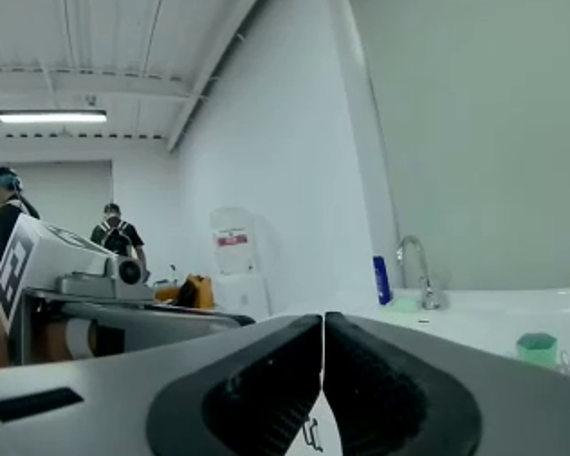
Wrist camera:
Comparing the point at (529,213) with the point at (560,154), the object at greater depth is the point at (529,213).
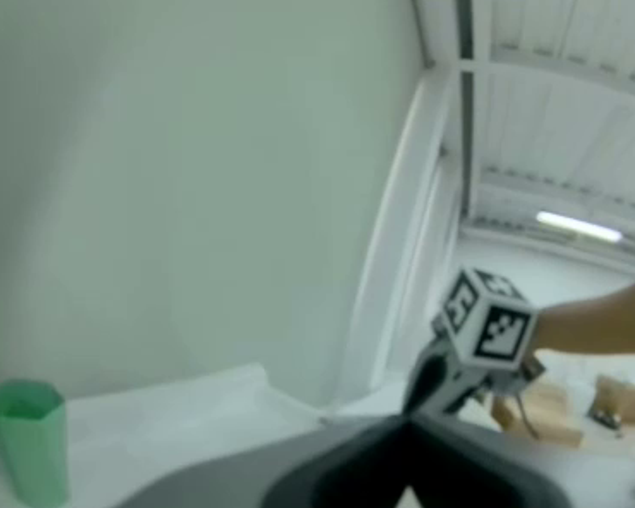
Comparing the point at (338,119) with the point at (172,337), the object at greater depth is the point at (338,119).
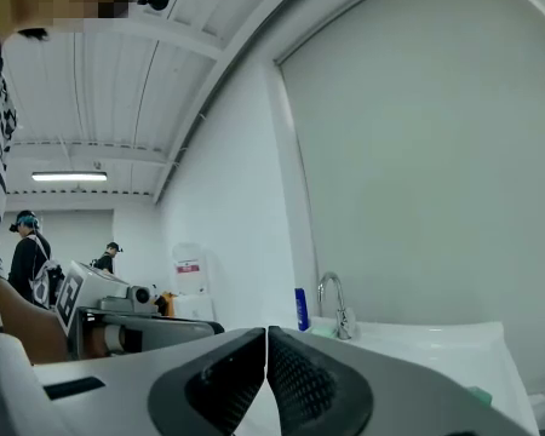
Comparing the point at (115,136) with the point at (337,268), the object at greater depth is the point at (115,136).
